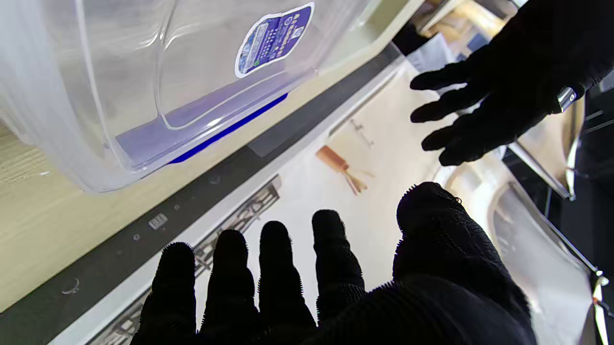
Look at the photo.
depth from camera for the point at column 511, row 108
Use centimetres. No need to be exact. About 22 cm.
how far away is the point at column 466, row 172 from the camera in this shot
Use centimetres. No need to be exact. About 85 cm.
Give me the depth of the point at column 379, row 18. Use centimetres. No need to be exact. About 49 cm.
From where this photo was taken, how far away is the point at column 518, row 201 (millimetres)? About 896 mm.
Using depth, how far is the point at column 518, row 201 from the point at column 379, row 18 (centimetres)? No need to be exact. About 83 cm.
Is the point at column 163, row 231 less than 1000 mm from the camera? Yes.
